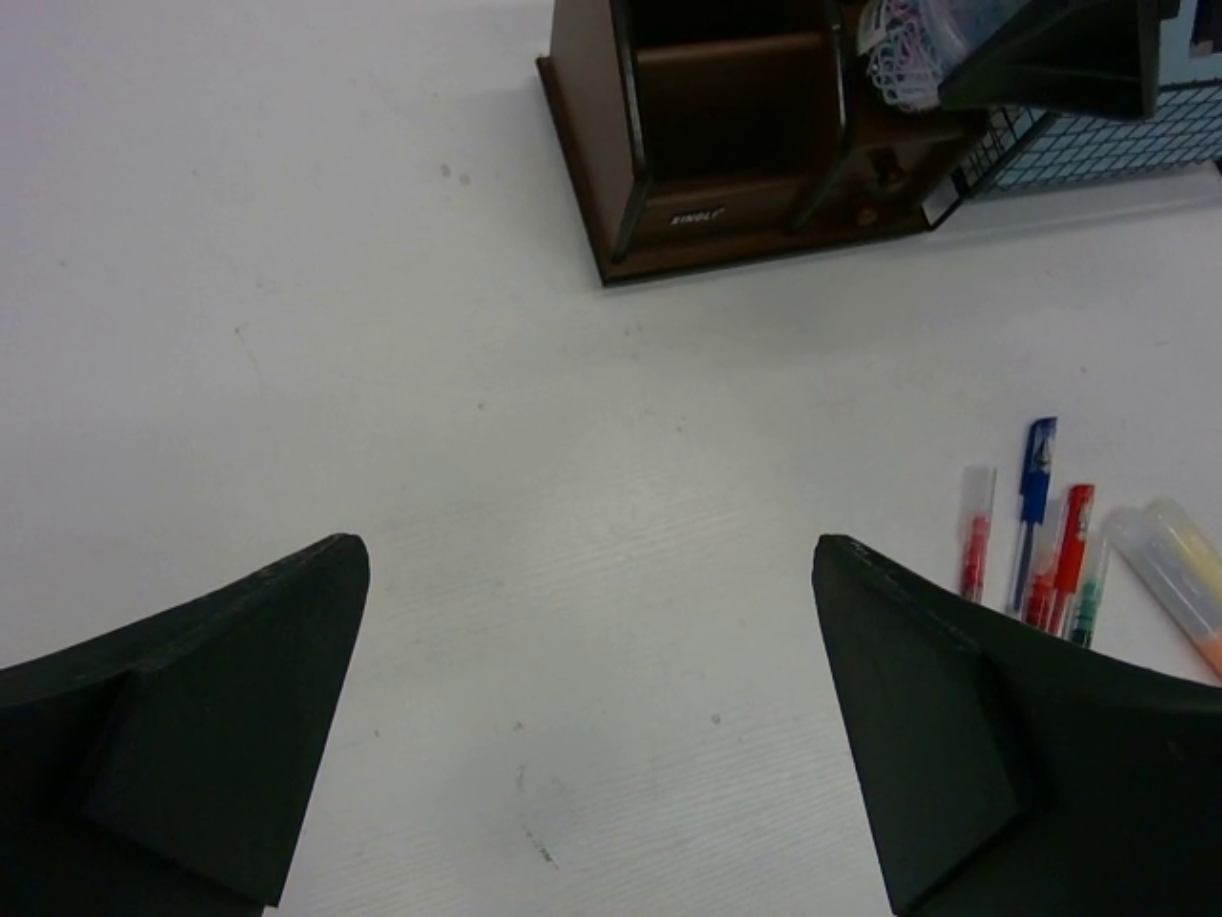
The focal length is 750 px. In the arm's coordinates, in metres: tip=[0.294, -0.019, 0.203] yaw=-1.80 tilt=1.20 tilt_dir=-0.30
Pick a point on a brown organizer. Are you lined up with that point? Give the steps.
Brown organizer: at (728, 132)
Going straight down, the gripper lands at: (531, 642)
Error right in the picture ≈ 0.089 m
Error up in the picture ≈ 0.248 m
Picture right, in the arm's axes = (cos(yaw), sin(yaw)) = (cos(-1.80), sin(-1.80)) = (-0.227, -0.974)
Picture up, in the arm's axes = (-sin(yaw), cos(yaw)) = (0.974, -0.227)
Move = error right × picture right + error up × picture up = 0.089 × (-0.227, -0.974) + 0.248 × (0.974, -0.227) = (0.221, -0.143) m
New position = tip + move = (0.294, -0.019) + (0.221, -0.143) = (0.515, -0.162) m
Distance to move = √(0.221² + (-0.143)²) = 0.263 m
Lined up (within 0.02 m)? 0.263 ≥ 0.02, so no
